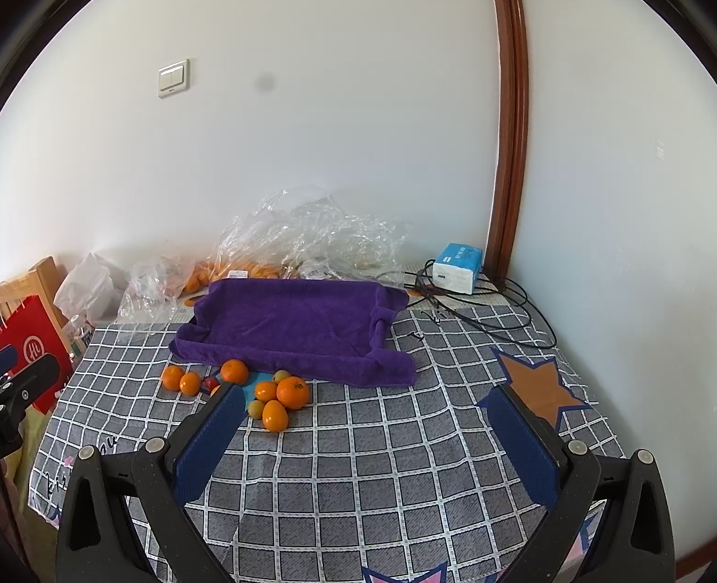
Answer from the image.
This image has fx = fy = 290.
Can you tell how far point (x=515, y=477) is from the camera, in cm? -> 22.7 centimeters
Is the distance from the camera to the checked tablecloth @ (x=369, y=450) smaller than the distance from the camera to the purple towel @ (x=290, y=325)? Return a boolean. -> True
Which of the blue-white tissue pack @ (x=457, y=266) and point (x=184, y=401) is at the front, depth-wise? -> Point (x=184, y=401)
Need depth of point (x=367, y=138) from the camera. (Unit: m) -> 0.565 meters
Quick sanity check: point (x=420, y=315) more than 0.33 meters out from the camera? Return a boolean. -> True
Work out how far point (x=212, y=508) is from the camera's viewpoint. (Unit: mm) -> 206 millimeters
